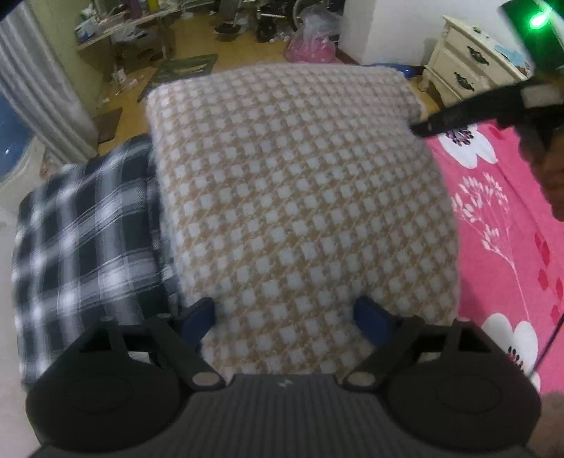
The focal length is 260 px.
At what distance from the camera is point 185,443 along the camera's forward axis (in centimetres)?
3.8

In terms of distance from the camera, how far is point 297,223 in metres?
0.144

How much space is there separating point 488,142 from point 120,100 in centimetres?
167.7

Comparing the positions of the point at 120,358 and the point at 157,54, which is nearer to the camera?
the point at 120,358

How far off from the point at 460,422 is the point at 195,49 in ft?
6.527

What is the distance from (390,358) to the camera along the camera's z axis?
0.068 m

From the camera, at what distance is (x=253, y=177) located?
149 millimetres

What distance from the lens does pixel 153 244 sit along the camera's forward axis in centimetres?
17.5

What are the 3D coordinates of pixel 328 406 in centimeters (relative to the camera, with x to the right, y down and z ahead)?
(1.0, 3.8, 5.1)

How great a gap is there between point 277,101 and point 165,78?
994mm

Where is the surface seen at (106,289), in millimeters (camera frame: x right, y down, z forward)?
(-131, 36, 160)

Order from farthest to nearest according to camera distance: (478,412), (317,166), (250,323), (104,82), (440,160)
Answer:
(104,82) → (440,160) → (317,166) → (250,323) → (478,412)

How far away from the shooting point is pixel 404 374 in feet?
0.193

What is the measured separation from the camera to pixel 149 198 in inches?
7.19

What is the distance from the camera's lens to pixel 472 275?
332 millimetres

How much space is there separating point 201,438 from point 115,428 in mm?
20

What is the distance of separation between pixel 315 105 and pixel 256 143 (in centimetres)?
5.5

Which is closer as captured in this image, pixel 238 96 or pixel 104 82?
pixel 238 96

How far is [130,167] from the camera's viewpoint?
18.8 cm

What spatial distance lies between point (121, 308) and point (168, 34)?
2.308 metres

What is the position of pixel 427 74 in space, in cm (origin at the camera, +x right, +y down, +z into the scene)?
(83.5, -96.2, 113.5)

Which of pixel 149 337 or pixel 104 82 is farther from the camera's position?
pixel 104 82

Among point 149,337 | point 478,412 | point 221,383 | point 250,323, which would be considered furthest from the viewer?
point 250,323
